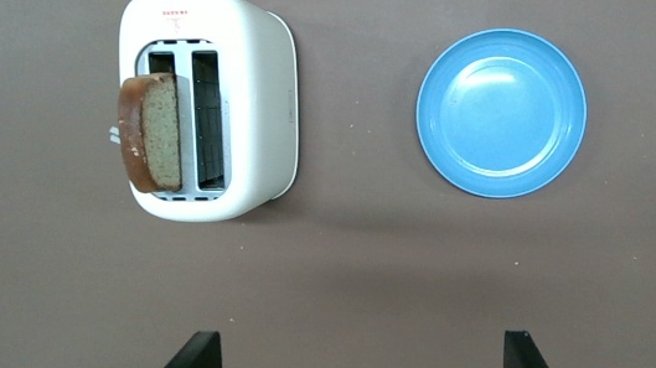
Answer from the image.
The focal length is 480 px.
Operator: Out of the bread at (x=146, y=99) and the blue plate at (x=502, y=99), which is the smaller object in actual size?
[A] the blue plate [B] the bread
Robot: [B]
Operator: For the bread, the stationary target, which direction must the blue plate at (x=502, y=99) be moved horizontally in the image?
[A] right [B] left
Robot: [B]
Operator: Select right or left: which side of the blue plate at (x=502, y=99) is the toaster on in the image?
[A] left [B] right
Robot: [A]
